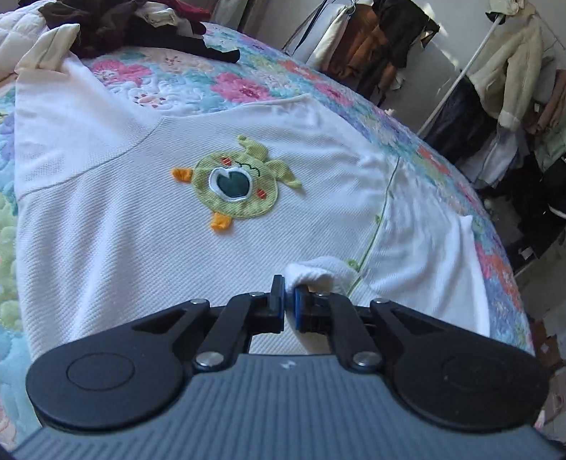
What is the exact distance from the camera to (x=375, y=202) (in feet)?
1.28

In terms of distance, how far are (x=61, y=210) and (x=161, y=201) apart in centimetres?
9.6

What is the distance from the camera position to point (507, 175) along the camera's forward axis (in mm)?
1157

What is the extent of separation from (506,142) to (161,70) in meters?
1.60

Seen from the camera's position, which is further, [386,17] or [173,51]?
[386,17]

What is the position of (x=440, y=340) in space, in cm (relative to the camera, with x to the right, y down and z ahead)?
(4.4, 3.2, 6.1)

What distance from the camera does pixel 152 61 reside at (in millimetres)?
402

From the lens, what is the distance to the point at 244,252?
23.7cm

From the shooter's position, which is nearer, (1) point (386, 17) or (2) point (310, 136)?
(2) point (310, 136)

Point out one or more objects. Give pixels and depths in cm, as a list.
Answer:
- rack (461, 75): 99.4 cm
- white waffle-knit garment (139, 220): 20.4 cm

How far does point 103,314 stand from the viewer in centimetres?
14.0

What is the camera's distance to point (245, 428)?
4.0 centimetres

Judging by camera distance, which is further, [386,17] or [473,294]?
[386,17]

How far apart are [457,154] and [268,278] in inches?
55.86

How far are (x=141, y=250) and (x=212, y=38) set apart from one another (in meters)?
0.82

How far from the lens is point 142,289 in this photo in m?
0.17

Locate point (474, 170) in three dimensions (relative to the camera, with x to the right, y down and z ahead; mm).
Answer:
(1085, -325, 1205)

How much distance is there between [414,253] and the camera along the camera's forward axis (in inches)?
14.14
